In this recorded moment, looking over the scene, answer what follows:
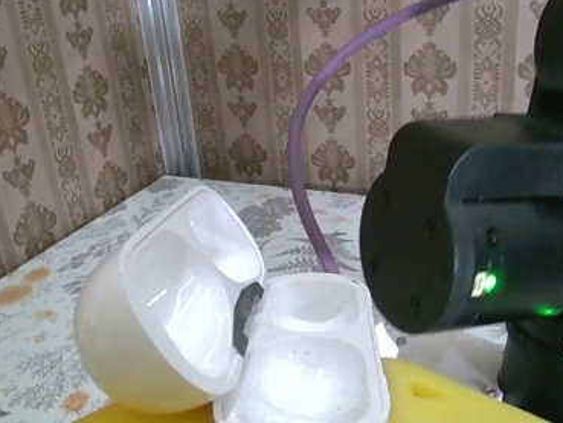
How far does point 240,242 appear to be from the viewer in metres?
0.10

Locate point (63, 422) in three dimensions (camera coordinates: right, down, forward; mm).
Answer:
(-166, 160, 464)

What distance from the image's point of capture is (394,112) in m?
0.79

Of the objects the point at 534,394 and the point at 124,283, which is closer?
the point at 124,283

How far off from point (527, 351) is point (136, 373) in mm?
215

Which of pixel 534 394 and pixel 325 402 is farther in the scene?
pixel 534 394

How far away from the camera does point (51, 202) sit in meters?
0.76

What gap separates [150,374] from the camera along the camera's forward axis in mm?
67

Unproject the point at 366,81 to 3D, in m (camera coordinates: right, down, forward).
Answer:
(0.115, -0.175, 0.792)

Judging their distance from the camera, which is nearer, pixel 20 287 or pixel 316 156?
pixel 20 287

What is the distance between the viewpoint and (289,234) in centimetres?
71.6

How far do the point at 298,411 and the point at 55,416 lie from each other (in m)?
0.46

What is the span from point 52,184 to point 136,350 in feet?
2.44

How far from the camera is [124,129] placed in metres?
0.86

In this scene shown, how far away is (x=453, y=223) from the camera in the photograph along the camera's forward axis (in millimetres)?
178

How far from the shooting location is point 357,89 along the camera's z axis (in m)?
0.80

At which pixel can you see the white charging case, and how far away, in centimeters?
[302, 399], 7.2 centimeters
